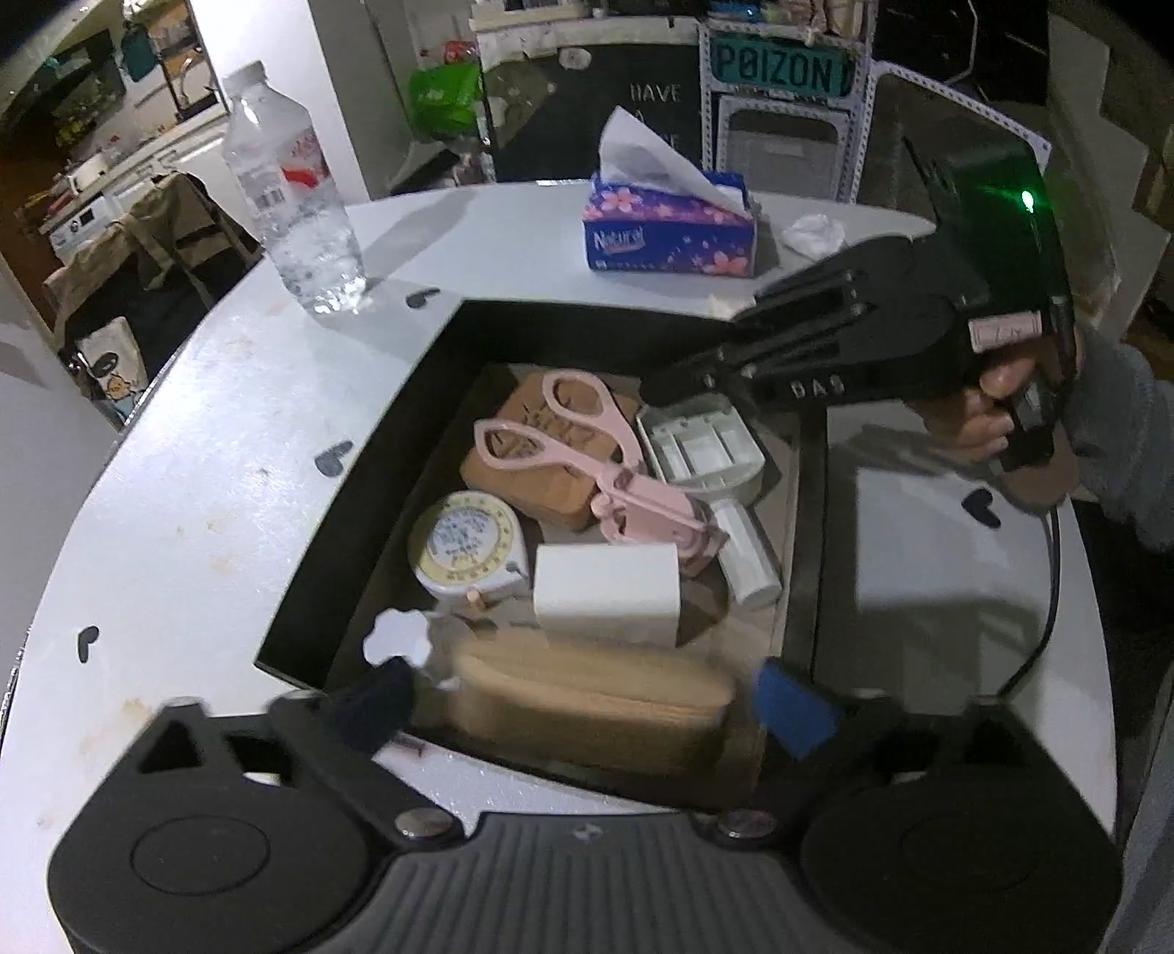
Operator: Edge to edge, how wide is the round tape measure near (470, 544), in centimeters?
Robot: Roughly 5.1cm
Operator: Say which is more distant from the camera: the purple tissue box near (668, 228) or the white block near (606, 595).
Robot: The purple tissue box
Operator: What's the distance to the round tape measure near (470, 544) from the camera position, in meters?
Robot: Roughly 0.231m
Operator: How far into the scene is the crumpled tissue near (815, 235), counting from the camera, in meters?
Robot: Roughly 0.340m
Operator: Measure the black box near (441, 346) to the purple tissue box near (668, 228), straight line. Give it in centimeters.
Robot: Roughly 18.7cm
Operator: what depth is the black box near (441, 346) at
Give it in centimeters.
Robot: Roughly 23.6cm
